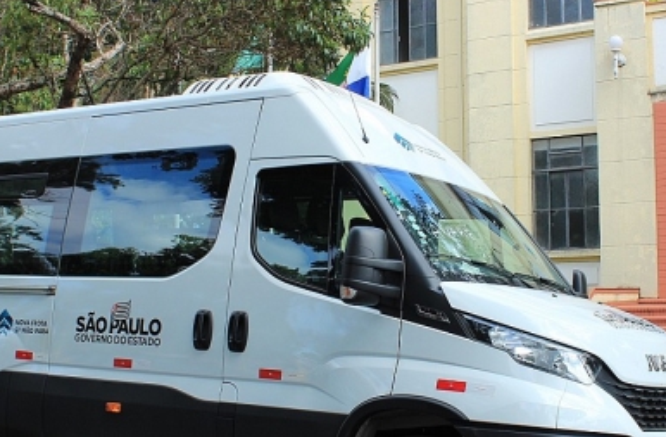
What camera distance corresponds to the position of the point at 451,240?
22.6ft

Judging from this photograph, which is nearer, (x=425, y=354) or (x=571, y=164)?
(x=425, y=354)

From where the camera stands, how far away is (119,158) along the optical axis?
805 centimetres

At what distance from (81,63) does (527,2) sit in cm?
1086

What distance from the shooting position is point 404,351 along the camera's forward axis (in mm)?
6403

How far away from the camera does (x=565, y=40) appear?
2172 cm

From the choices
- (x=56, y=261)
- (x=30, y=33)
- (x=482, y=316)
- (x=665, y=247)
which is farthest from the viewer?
(x=665, y=247)

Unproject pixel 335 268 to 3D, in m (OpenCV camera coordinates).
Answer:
(0.02, 0.30, 6.76)

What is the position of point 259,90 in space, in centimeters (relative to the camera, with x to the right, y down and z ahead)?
(-47, -83, 739)

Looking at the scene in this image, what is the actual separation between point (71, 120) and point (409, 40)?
54.0 feet

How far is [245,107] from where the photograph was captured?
7.44m

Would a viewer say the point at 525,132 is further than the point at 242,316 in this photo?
Yes

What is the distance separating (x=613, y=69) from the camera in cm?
2051

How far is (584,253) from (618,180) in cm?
161

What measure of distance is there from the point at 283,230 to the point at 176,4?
10404 millimetres

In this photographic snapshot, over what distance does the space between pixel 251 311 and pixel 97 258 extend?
4.99 feet

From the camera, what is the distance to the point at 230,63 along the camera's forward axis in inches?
693

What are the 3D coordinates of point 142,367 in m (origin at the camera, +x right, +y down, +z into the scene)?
(-1.26, 0.98, 7.55)

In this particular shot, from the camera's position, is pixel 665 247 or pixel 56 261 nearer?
pixel 56 261

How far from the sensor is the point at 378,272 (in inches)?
252

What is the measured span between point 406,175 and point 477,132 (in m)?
15.4

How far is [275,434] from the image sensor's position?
22.5 ft

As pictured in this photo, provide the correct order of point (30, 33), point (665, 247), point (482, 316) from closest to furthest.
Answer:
point (482, 316), point (30, 33), point (665, 247)
